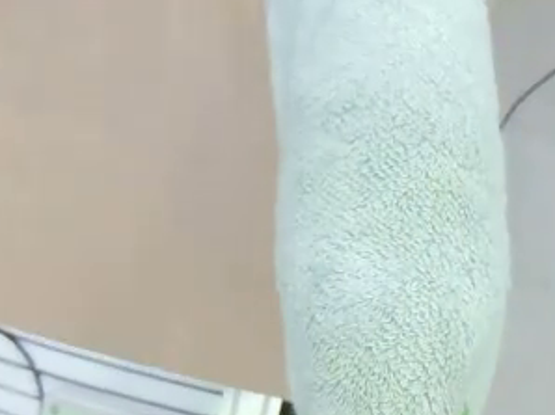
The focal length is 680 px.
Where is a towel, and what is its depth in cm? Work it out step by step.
Pixel: (392, 172)
Opposite edges: (276, 256), (506, 246)
Apparent size = √((506 - 276)² + (256 - 246)²) = 230 px
Real size ≈ 4.9 cm
Depth = focal length · real size / apparent size = 680 · 4.9 / 230 = 14.5 cm
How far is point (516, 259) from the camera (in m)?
1.475
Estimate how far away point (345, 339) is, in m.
0.123
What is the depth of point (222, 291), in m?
0.493
